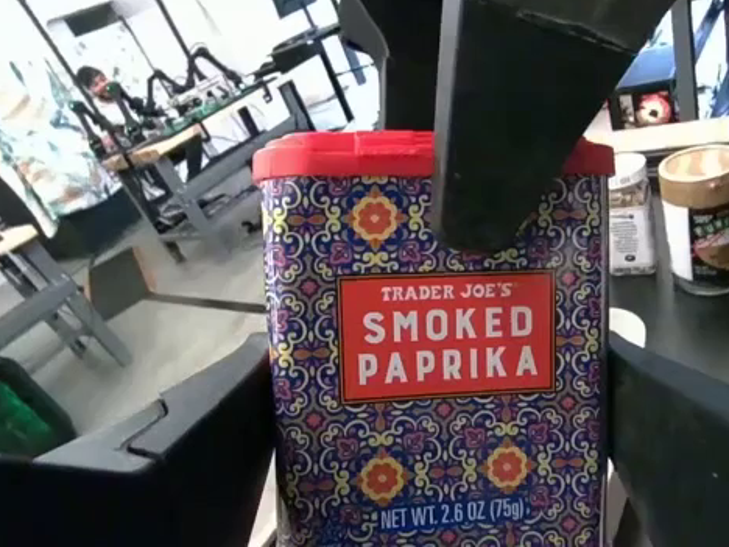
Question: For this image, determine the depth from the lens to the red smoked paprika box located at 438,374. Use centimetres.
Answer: 8.5

